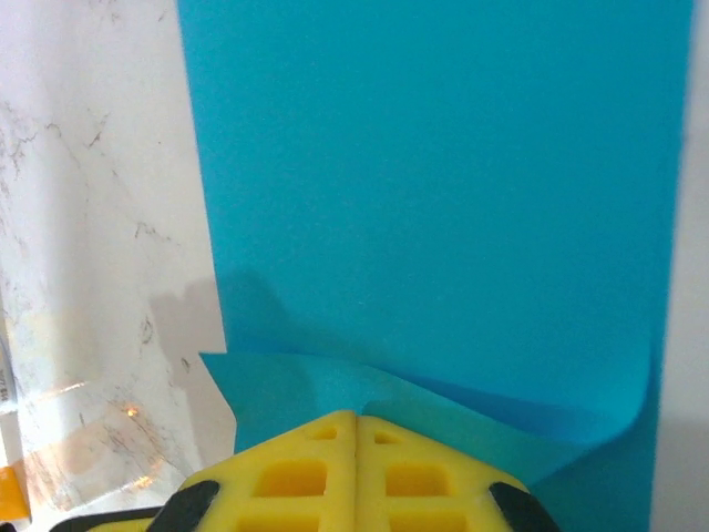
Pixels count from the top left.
How far is pixel <246, 145> from the sheet at <443, 200>? Round it. Tell me briefly.
~5 centimetres
Say the depth of the sheet at <443, 200>. Round it. Tell me briefly.
Roughly 7 centimetres.
Does pixel <246, 145> appear deeper in the image than pixel <111, 156>? (Y/N)
N
Distance between pixel <473, 45> and pixel <110, 121> please
Round it. Tell me briefly.
Straight line: 13 centimetres.
I'd like the distance from the camera to pixel <573, 473>. Round it. Tell me briefly.
7 centimetres, roughly.
Depth ordering question: pixel <110, 121> in front of pixel <473, 45> relative to the camera? (Y/N)
N
Estimate the real-world distance between pixel <296, 101> and pixel <111, 156>. Round it. Answer in a sentence.
They're about 9 centimetres apart.
